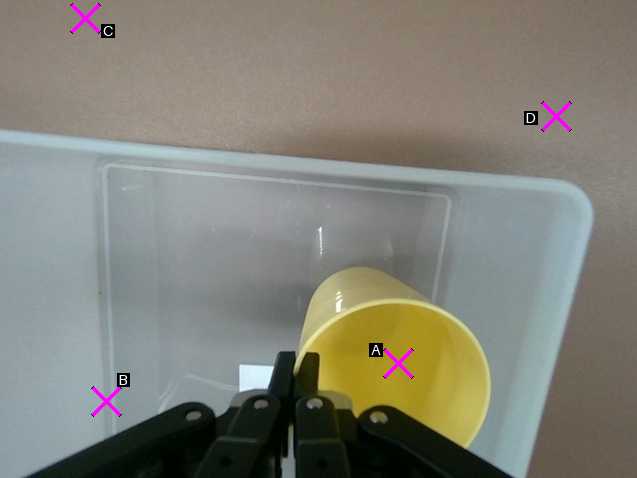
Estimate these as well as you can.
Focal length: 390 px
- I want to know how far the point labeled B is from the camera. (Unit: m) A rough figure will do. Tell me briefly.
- Estimated at 0.26 m.
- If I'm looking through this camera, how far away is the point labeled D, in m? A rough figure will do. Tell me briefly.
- It's roughly 0.22 m from the lens.
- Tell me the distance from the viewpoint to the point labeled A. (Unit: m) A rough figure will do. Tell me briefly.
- Close to 0.21 m.
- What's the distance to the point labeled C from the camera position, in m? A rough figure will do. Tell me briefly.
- Its depth is about 0.21 m.
